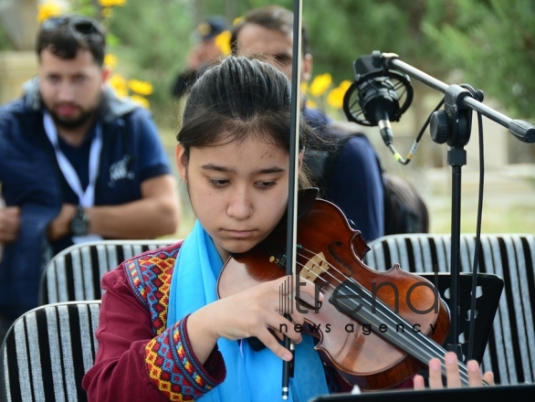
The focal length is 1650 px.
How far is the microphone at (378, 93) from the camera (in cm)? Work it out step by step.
Edges: (377, 51), (377, 125)
Physical size parallel to the image plane ≈ 17.3 cm
Size in pixels = 125 − 51 = 74 px
Depth = focal length × physical size ÷ size in pixels = 1650 × 17.3 ÷ 74 = 385.7 cm
